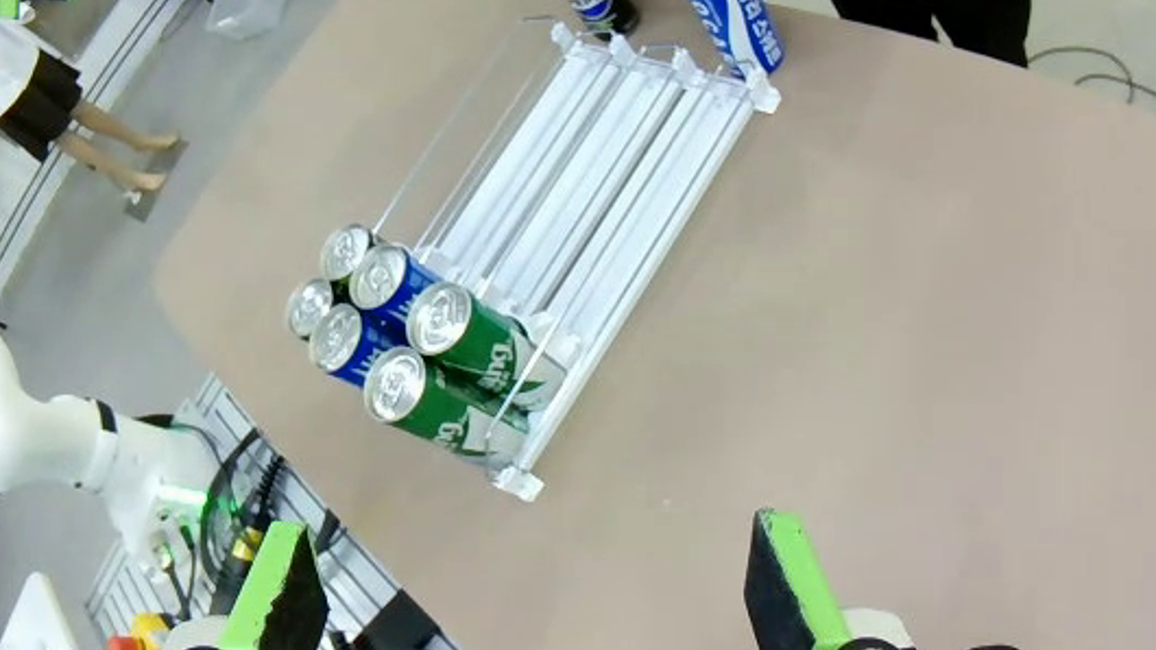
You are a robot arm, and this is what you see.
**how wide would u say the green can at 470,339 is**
approx. 4.8 centimeters

